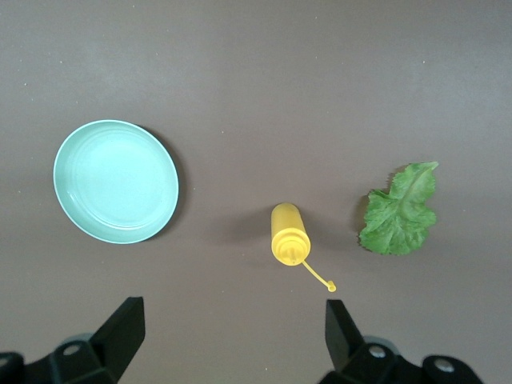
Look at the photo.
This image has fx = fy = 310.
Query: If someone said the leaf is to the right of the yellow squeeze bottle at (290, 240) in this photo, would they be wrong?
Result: No
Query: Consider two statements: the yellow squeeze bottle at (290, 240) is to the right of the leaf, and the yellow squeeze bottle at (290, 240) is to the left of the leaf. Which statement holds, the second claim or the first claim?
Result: The second claim
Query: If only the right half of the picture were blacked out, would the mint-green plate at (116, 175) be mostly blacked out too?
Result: No
